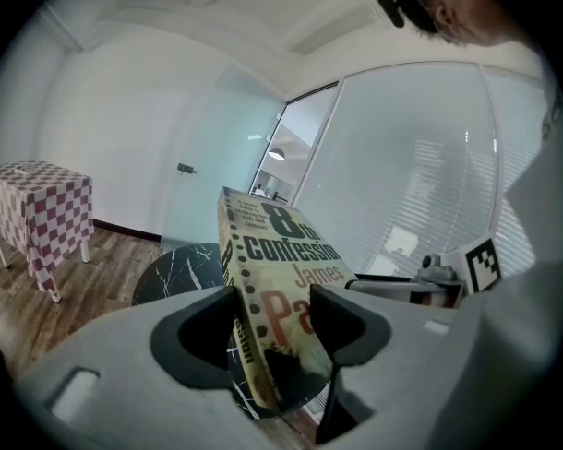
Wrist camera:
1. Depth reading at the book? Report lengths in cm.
10.4
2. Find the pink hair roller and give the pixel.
pink hair roller not visible
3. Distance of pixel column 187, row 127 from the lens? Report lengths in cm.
110.4
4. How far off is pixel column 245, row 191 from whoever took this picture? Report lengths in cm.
181.2
